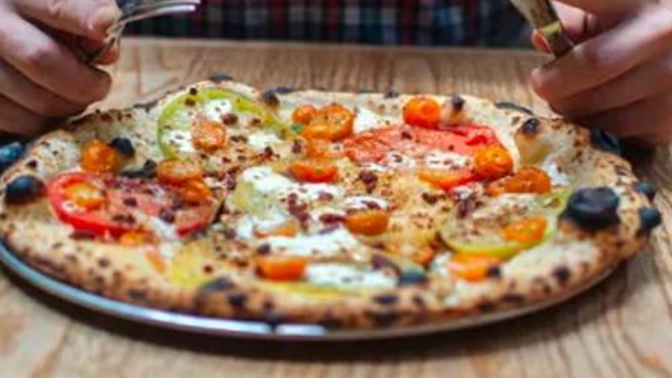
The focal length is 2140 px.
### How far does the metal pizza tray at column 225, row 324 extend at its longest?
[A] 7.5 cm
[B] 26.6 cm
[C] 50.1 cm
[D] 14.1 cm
B

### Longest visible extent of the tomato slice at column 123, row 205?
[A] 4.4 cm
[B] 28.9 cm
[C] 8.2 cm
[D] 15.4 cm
C

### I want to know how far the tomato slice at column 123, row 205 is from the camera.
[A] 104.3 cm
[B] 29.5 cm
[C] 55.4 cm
A

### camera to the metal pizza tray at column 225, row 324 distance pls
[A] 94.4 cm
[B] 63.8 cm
A

